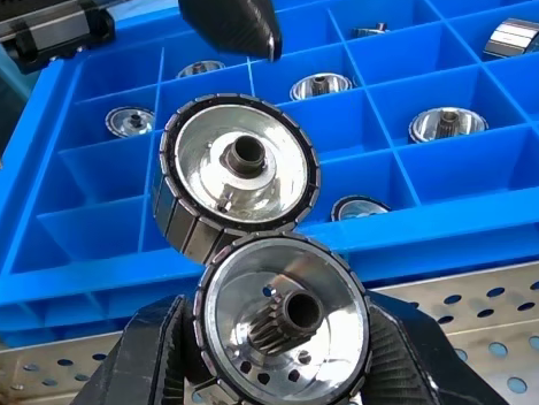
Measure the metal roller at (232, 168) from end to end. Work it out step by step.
Actual size ≈ 3.8 cm
Endpoints: (151, 200), (308, 139)
Size in the image = √((308 - 151)² + (200 - 139)²) = 168 px
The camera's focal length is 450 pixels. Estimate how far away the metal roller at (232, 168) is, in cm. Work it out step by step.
Depth = focal length × actual size / size in the image = 450 × 3.8 / 168 = 10.2 cm
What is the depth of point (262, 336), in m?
0.081
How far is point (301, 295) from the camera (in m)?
0.080
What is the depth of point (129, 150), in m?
0.248
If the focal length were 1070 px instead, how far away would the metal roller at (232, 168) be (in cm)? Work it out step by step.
Depth = focal length × actual size / size in the image = 1070 × 3.8 / 168 = 24.2 cm
